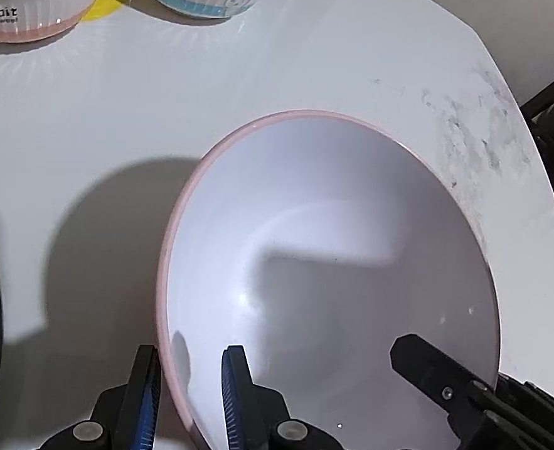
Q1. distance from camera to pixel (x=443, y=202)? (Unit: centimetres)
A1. 17.5 cm

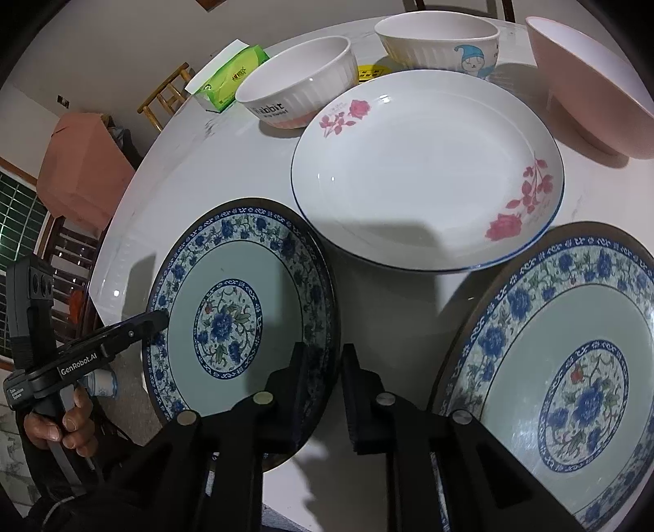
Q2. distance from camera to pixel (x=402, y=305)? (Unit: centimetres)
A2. 12.7 cm

